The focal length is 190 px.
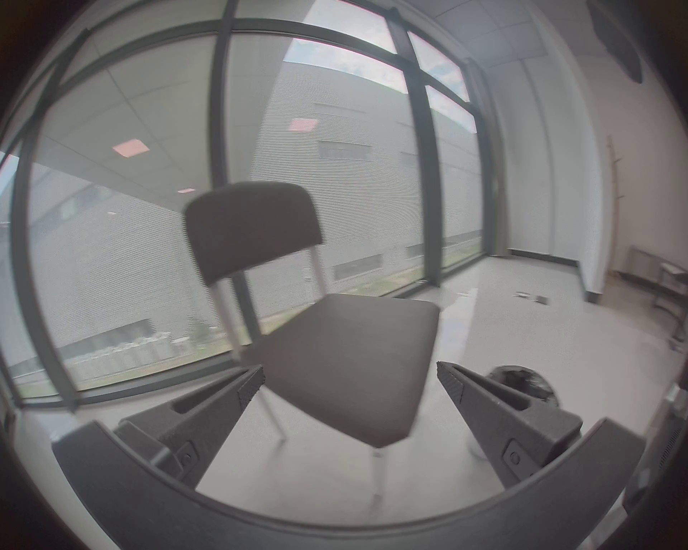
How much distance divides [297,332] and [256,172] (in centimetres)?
83.6

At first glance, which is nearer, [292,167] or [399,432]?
[399,432]

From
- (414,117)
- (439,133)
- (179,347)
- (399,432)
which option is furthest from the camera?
(439,133)

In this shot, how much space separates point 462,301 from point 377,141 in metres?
1.340

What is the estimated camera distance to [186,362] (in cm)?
77.8

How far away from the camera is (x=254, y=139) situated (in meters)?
0.725

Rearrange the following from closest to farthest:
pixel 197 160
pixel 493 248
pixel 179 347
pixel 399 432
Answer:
1. pixel 399 432
2. pixel 197 160
3. pixel 179 347
4. pixel 493 248

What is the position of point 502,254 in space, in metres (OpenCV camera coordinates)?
(2.242, -0.299, 2.114)

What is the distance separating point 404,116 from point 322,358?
1799mm

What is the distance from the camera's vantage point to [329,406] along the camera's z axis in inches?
8.94

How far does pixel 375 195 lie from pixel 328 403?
126.8 centimetres

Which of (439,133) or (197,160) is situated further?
(439,133)

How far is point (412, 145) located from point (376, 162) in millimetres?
483

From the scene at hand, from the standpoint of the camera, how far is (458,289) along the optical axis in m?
1.472

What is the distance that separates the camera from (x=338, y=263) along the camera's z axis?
1197mm

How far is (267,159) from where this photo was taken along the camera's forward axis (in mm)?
824

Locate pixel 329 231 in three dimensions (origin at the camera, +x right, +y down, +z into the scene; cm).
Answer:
(-8.3, -27.1, 111.5)

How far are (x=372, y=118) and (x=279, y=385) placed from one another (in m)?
1.565

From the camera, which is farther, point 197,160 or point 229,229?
point 197,160

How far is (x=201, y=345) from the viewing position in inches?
32.76

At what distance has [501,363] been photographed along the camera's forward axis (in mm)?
664

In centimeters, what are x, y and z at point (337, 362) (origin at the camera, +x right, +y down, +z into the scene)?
(-0.9, 15.2, 31.0)

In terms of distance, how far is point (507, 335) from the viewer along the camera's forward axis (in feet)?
2.679
